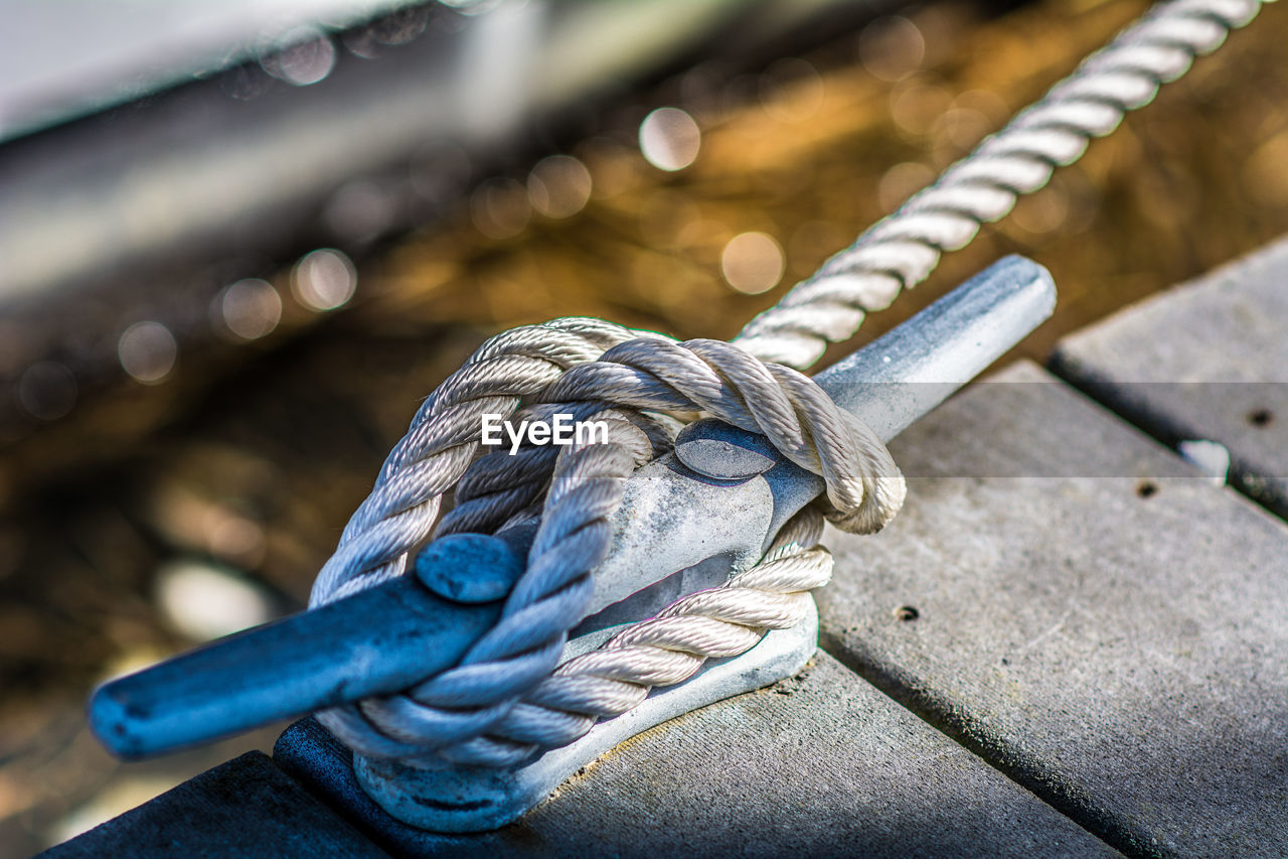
(1) Calculate the distance from the metal cleat @ <631, 586> to the surface at <1272, 708>.
Solution: ~15.2 cm
(2) does the metal cleat @ <631, 586> sit further than 20 cm away from the lens
Solution: yes
(3) How far does the camera sit from the surface at <676, 468>?
Solution: ~37.2 cm
(4) How far apart, point to point, are the surface at <933, 348> and the coiled rope loop @ <583, 527>?
Solution: ~10.2 cm
